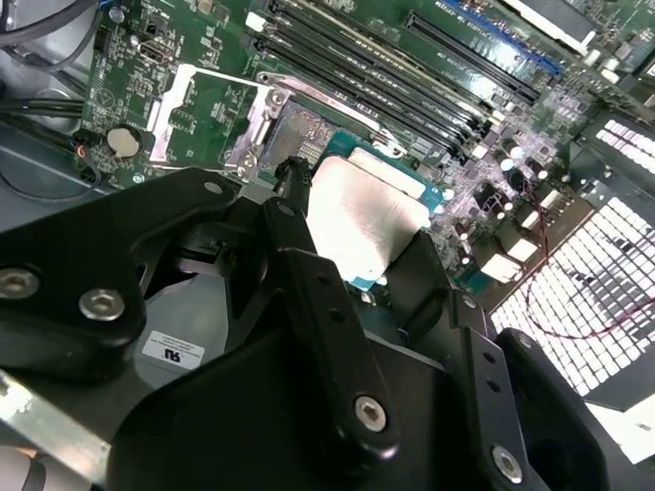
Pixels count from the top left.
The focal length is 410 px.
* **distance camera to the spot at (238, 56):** 237 mm
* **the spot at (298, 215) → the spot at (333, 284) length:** 31 mm
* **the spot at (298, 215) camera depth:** 113 mm
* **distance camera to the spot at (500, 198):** 279 mm
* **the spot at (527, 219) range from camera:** 273 mm
